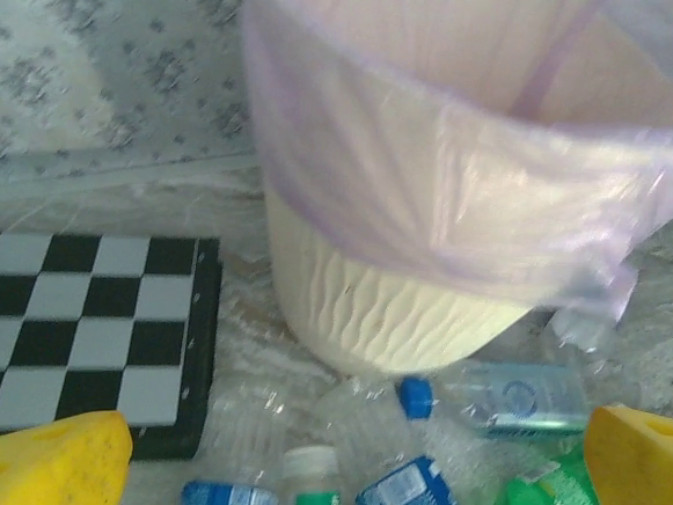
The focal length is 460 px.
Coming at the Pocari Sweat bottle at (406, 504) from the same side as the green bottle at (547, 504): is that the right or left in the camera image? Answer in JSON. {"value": "right"}
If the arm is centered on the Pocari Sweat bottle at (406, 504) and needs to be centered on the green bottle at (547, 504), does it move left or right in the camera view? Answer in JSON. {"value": "right"}
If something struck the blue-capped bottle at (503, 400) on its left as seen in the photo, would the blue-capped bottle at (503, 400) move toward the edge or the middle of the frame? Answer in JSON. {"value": "the edge"}
